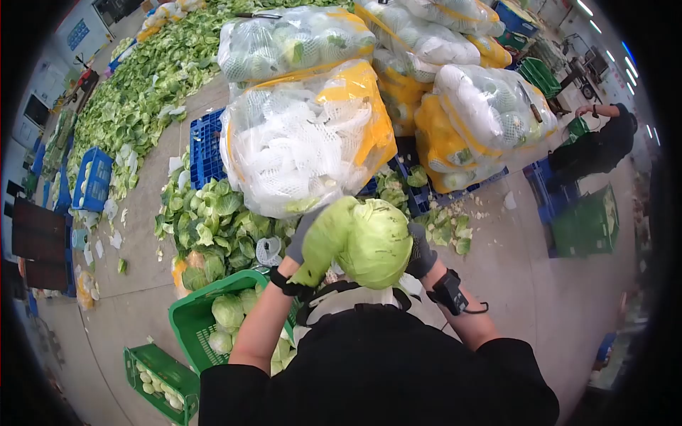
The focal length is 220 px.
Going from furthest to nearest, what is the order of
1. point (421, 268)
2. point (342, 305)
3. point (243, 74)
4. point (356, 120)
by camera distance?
point (243, 74)
point (356, 120)
point (342, 305)
point (421, 268)

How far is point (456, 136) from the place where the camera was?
897 millimetres

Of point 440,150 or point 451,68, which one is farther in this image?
point 440,150

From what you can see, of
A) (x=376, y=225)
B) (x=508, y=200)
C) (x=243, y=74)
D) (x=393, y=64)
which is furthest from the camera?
(x=508, y=200)

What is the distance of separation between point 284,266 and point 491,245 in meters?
1.774

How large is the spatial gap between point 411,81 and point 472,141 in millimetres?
445

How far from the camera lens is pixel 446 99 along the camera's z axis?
2.759 feet

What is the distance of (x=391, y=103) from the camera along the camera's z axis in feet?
3.795

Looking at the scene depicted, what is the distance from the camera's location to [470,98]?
689 mm

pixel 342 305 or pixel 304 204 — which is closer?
pixel 342 305

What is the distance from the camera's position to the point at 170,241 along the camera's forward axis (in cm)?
136.7

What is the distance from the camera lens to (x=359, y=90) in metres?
0.654

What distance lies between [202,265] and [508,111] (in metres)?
1.728

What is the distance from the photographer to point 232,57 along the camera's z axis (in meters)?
0.683

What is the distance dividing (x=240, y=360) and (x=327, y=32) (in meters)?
1.071

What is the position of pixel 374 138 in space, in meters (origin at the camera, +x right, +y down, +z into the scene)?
(0.136, -0.233, 0.694)

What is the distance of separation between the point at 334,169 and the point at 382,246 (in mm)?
470

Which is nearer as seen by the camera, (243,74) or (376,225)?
(376,225)

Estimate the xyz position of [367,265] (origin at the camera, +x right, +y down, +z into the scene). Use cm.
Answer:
(4.2, 7.1, 26.6)

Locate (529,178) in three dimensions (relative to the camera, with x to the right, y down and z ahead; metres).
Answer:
(2.077, -0.317, 1.594)

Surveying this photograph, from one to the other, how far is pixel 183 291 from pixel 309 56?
4.508ft

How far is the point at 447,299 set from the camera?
28.6cm

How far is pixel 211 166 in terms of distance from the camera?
1.339 meters
